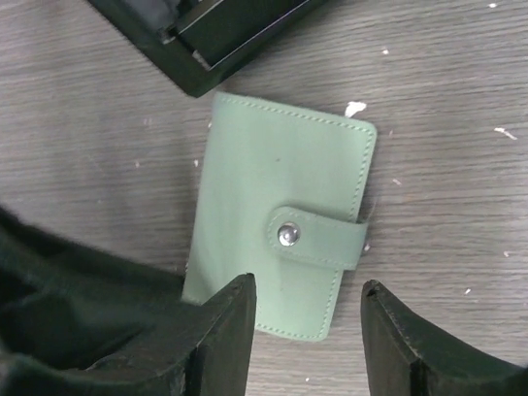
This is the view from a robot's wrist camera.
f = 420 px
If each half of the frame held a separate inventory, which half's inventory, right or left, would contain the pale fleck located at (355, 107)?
Right

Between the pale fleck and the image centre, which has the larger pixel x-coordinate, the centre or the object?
The object

